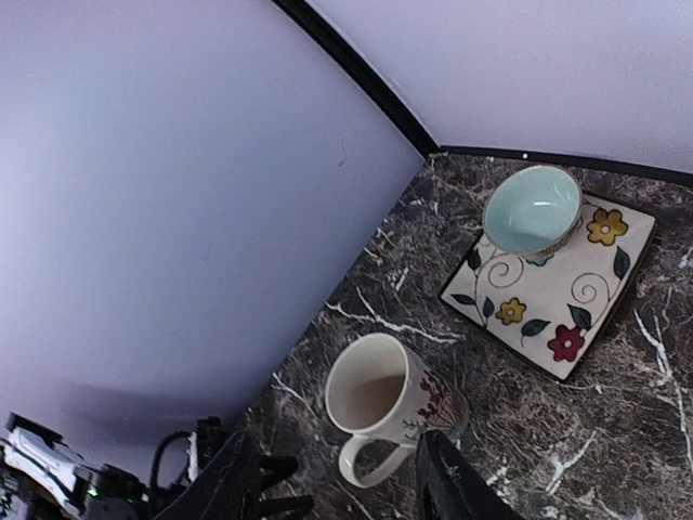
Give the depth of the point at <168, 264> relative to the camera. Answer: 56.1 centimeters
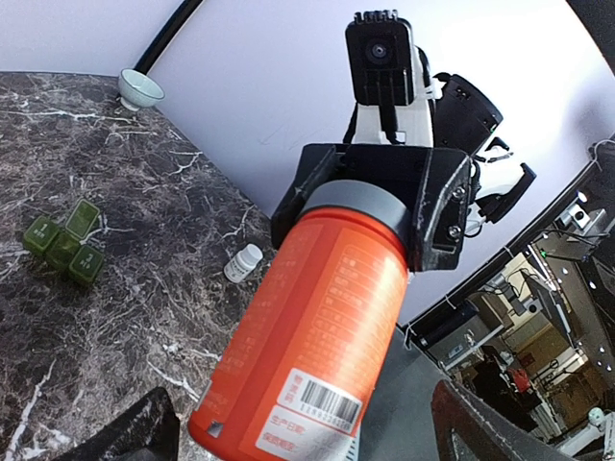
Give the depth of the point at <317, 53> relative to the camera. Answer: 67.8 centimeters
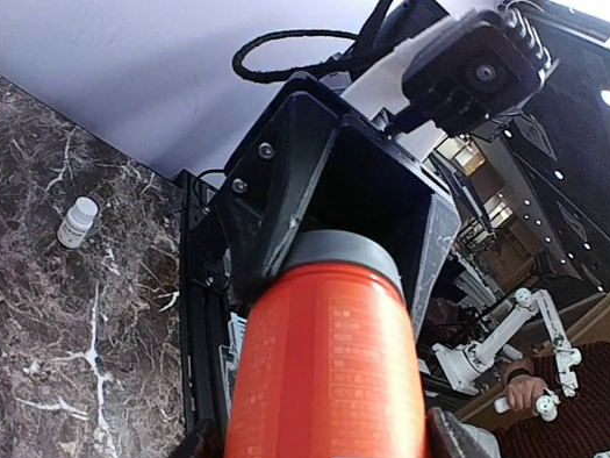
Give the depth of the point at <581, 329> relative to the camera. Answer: 198.6 centimeters
